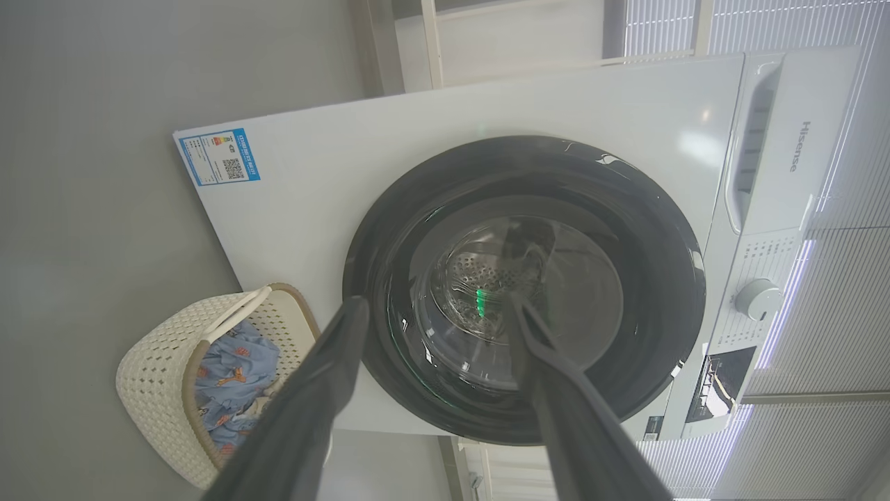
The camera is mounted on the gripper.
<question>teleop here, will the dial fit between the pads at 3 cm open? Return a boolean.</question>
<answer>false</answer>
